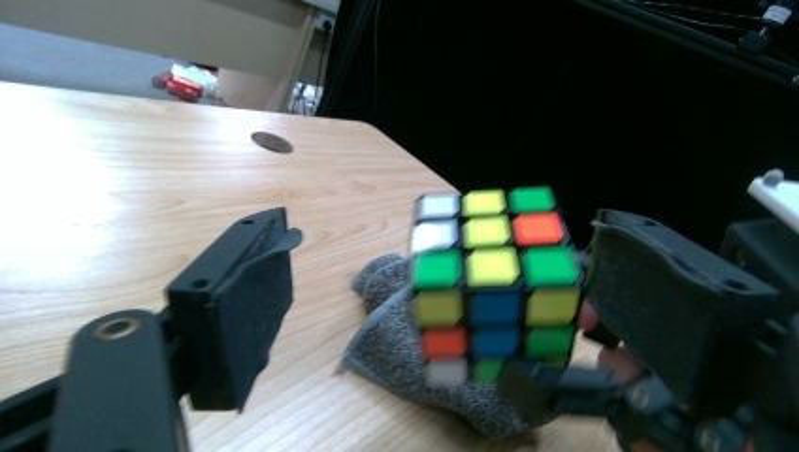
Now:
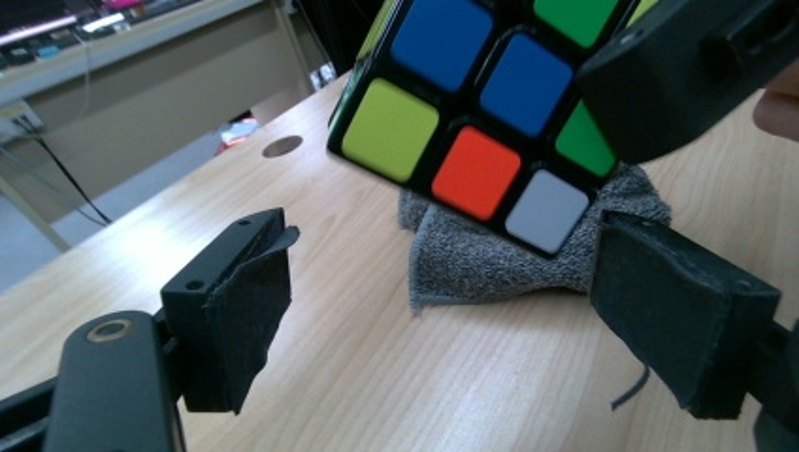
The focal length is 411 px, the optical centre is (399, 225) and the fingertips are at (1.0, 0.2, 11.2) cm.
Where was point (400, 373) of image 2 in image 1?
[306, 419]
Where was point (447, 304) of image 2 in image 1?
[368, 378]
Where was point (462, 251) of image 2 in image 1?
[410, 345]
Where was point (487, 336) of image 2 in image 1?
[389, 425]
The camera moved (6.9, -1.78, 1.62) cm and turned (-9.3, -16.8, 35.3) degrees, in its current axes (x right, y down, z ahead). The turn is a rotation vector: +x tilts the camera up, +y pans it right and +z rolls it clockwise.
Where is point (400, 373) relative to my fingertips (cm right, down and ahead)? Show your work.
Same point in image 1: (306, 419)
Lens distortion: small
Without the rotation = (306, 419) rotated by (9.3, 16.8, -35.3) degrees = (526, 330)
Shift in x = 526 - 400 = 126 px
Pixels from centre = 526 - 399 = 127 px
Depth = (focal length * move right - pixels from centre * move ahead) / shift = (411 * 6.9 - 127 * 1.62) / 126 = (2835.9 - 205.74) / 126 = 2630.16 / 126 = 20.9 cm
Right of the camera = (x - centre x) * depth / focal length = (400 - 399) * 20.9 / 411 = 0.1 cm
Down from the camera = (y - centre y) * depth / focal length = (373 - 225) * 20.9 / 411 = 7.5 cm
From the fingertips = (right, down, depth) - fingertips = (0.1, 7.5, 20.9) - (1.0, 0.2, 11.2) = (-0.9, 7.3, 9.7) cm
Is that point where the fingertips would close? no
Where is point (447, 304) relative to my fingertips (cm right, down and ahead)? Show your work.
Same point in image 1: (368, 378)
Lens distortion: small
Without the rotation = (368, 378) rotated by (9.3, 16.8, -35.3) degrees = (557, 268)
Shift in x = 557 - 447 = 110 px
Pixels from centre = 557 - 399 = 158 px
Depth = (focal length * move right - pixels from centre * move ahead) / shift = (411 * 6.9 - 158 * 1.62) / 110 = (2835.9 - 255.96) / 110 = 2579.94 / 110 = 23.5 cm
Right of the camera = (x - centre x) * depth / focal length = (447 - 399) * 23.5 / 411 = 2.7 cm
Down from the camera = (y - centre y) * depth / focal length = (304 - 225) * 23.5 / 411 = 4.5 cm
From the fingertips = (right, down, depth) - fingertips = (2.7, 4.5, 23.5) - (1.0, 0.2, 11.2) = (1.7, 4.3, 12.3) cm
Is that point where the fingertips would close? no
